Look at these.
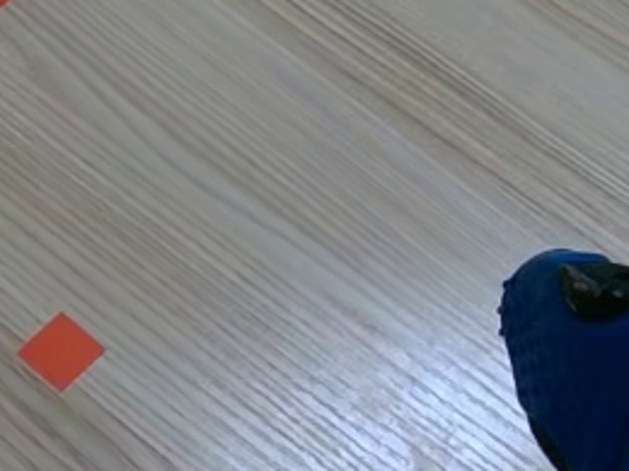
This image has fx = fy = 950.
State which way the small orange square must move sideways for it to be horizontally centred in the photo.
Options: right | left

right

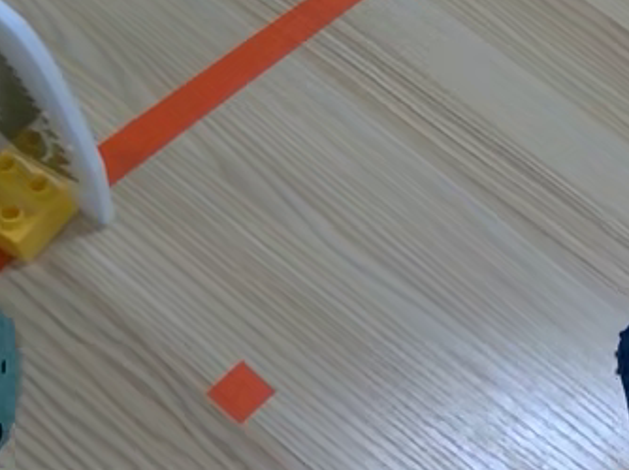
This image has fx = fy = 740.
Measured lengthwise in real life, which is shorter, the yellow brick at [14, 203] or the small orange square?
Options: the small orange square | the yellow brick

the small orange square

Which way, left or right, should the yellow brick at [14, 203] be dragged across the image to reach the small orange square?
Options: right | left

right

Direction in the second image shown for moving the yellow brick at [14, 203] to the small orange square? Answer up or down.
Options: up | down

down

